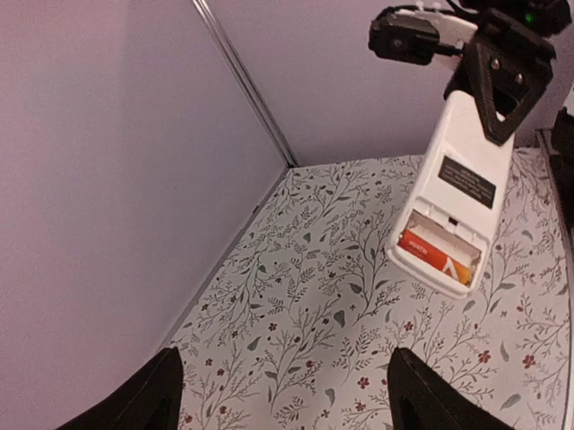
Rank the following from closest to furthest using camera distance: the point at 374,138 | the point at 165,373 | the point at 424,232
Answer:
1. the point at 165,373
2. the point at 424,232
3. the point at 374,138

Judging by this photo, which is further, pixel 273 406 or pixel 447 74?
pixel 447 74

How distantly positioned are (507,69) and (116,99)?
0.66m

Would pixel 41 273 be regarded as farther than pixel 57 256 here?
No

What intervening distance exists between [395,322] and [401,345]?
39 mm

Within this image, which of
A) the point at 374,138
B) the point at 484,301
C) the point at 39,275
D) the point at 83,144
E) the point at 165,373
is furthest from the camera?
the point at 374,138

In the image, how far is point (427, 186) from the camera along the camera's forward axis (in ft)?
0.48

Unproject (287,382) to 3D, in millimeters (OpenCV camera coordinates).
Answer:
(5, 263, 420)

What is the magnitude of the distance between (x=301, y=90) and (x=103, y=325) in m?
0.76

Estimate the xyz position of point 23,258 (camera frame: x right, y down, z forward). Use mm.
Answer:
(-468, 86, 407)

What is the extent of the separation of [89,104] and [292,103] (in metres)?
0.55

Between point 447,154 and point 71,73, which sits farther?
point 71,73

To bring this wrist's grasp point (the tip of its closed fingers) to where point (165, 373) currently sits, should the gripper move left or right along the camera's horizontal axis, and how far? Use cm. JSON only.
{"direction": "left", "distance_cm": 3.7}

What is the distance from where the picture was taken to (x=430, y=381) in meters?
0.07

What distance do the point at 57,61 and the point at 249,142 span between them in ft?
1.83

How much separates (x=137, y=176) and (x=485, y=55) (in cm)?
63.2

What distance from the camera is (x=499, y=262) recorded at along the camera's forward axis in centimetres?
39.3

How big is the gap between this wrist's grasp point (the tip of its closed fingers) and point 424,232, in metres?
0.10

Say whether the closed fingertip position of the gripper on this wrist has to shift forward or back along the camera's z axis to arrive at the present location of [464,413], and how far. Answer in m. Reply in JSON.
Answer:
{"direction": "back", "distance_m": 0.040}

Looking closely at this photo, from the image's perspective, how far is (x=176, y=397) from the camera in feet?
0.28

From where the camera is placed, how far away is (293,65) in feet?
2.47

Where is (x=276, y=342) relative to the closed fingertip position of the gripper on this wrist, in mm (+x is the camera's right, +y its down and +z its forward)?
(-13, 172, 394)

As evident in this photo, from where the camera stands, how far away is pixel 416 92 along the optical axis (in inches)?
25.47

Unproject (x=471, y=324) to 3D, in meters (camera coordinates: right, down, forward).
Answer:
(0.260, 0.159, 0.351)

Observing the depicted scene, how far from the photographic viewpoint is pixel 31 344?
1.297ft

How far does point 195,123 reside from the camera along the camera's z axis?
2.362 feet

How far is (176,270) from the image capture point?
0.67 metres
